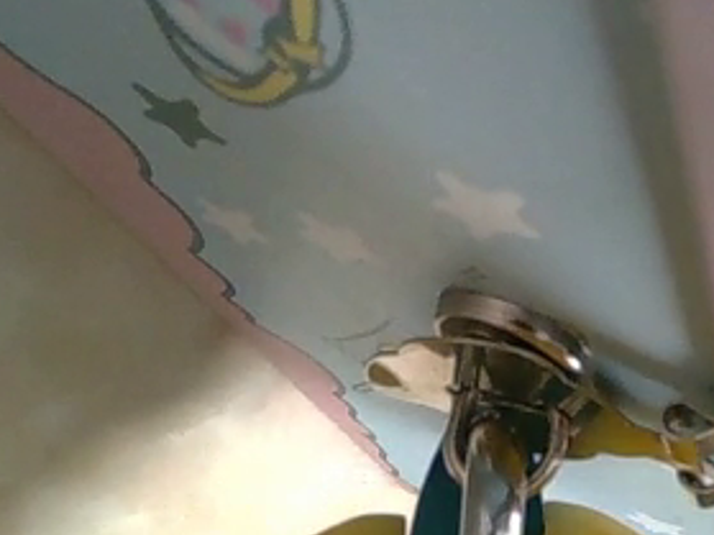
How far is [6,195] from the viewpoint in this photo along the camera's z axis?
0.285ft

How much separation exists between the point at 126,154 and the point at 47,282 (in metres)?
0.02

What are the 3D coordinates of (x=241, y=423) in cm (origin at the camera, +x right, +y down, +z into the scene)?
(-1.3, 1.8, 12.1)

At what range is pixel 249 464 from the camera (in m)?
0.12

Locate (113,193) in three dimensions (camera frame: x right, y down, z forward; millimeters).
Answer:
(-21, -7, 91)

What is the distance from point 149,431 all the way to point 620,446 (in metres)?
0.05

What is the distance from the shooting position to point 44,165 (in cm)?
8.9

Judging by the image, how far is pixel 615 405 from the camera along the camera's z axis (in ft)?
0.26

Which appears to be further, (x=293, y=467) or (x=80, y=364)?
(x=293, y=467)

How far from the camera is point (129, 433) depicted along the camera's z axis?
0.11 metres

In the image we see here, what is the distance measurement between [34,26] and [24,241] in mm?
26

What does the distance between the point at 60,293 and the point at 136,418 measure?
1.8 cm

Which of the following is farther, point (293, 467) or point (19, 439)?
point (293, 467)

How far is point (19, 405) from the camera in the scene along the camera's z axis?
0.09 m

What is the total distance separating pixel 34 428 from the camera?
0.10 meters

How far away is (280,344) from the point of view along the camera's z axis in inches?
4.41

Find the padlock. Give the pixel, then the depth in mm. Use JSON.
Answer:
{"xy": [477, 492], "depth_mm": 78}
